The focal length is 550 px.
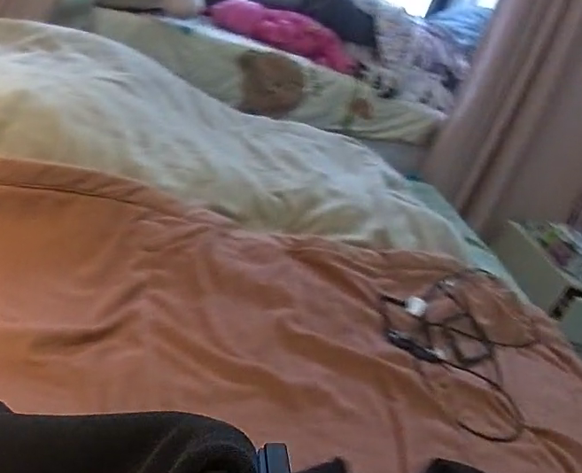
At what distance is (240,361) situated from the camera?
0.621 meters

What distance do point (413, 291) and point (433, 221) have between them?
0.743 ft

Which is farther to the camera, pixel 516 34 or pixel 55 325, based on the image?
pixel 516 34

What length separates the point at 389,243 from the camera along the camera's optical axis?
983 mm

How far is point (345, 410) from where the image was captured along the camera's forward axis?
2.055 feet

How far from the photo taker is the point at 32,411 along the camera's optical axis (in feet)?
1.478

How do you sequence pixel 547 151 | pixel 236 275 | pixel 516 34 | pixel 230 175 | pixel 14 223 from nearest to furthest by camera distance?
pixel 14 223 → pixel 236 275 → pixel 230 175 → pixel 516 34 → pixel 547 151

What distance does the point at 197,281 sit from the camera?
72.2 centimetres

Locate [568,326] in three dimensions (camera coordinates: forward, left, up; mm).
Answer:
(1527, -868, -250)

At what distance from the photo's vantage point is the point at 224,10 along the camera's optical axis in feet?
4.960

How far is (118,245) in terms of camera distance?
0.703 meters

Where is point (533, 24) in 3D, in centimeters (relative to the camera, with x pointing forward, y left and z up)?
(137.1, -69.6, 62.2)

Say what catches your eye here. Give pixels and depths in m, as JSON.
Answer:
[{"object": "cream duvet", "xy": [61, 102], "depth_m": 0.771}, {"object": "white bedside cabinet", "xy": [575, 279], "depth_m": 1.540}]

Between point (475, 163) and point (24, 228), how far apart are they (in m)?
1.313

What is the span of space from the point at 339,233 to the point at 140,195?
1.184 ft

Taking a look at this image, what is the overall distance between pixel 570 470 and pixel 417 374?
28.5cm

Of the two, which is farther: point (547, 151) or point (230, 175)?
point (547, 151)

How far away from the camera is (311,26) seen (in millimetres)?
1540
